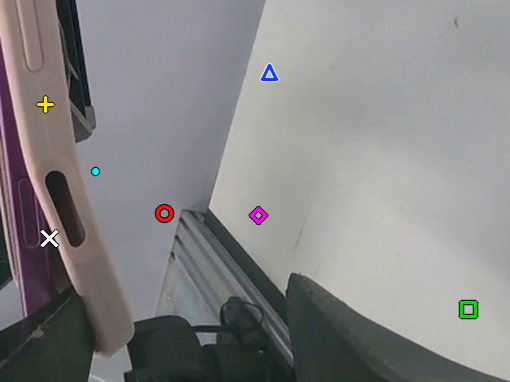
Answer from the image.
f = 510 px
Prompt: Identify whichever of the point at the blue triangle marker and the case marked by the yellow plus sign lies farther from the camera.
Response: point at the blue triangle marker

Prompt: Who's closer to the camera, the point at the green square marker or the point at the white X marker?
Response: point at the white X marker

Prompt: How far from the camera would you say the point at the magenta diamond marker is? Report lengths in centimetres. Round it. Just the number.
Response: 57

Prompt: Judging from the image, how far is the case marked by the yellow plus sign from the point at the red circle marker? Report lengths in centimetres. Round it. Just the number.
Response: 68

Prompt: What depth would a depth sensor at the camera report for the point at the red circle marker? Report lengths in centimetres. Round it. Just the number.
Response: 76

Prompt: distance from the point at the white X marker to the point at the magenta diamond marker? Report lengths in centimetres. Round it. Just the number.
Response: 47

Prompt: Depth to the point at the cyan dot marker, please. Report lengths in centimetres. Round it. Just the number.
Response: 69

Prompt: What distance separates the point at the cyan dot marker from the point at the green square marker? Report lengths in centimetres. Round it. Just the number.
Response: 51

